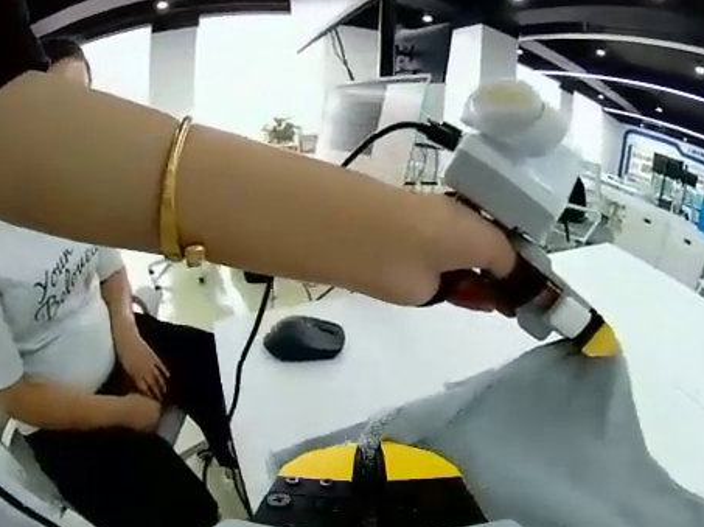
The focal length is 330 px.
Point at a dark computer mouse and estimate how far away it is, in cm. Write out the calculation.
Position in the image: (302, 338)
Endpoints: (264, 338), (344, 338)
Size in the image = 344 - 264 = 80 px
True size ≈ 9.8 cm
Distance = focal length × true size / size in the image = 330 × 9.8 / 80 = 40.4 cm
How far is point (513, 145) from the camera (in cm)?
13.5
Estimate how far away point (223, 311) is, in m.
1.798
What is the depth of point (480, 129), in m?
0.141
